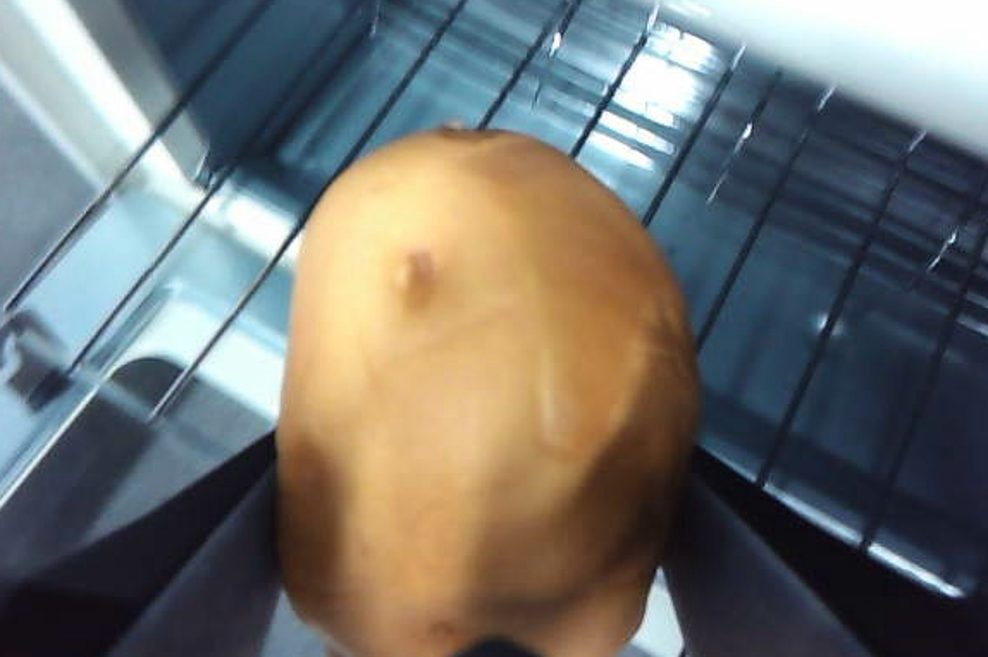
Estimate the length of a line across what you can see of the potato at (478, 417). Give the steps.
Actual size ≈ 5.4 cm
Edge pixels: (279, 417), (696, 417)
Apparent size = 696 − 279 = 417 px
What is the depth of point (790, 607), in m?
0.088
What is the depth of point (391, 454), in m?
0.086
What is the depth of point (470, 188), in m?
0.092
